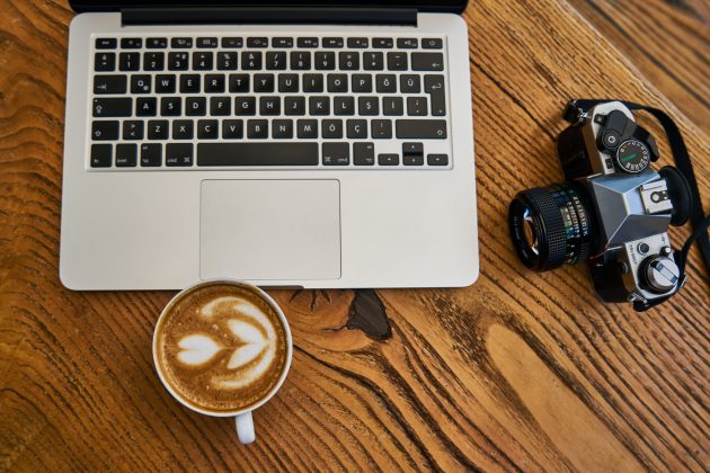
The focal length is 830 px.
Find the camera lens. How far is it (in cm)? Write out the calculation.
Pixel: (551, 225)
Edge pixels: (532, 268), (571, 183)
Span in pixels = √((571 − 532)² + (268 − 183)²) = 94 px
Actual span ≈ 6.7 cm
Depth = focal length × actual span / span in pixels = 830 × 6.7 / 94 = 59.2 cm
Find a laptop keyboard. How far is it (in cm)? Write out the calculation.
Pixel: (268, 104)
Edge pixels: (92, 104), (447, 107)
Span in pixels = √((447 − 92)² + (107 − 104)²) = 355 px
Actual span ≈ 26.3 cm
Depth = focal length × actual span / span in pixels = 830 × 26.3 / 355 = 61.5 cm
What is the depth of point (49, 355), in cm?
60.0
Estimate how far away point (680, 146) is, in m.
0.640
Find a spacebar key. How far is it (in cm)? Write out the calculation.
Pixel: (257, 153)
Edge pixels: (197, 154), (317, 153)
Span in pixels = √((317 − 197)² + (154 − 153)²) = 120 px
Actual span ≈ 8.8 cm
Depth = focal length × actual span / span in pixels = 830 × 8.8 / 120 = 60.9 cm
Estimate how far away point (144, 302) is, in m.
0.608
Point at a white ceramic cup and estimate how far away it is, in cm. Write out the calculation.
Pixel: (241, 413)
Edge pixels: (209, 280), (250, 443)
Span in pixels = √((250 − 209)² + (443 − 280)²) = 168 px
Actual span ≈ 11.3 cm
Depth = focal length × actual span / span in pixels = 830 × 11.3 / 168 = 55.8 cm
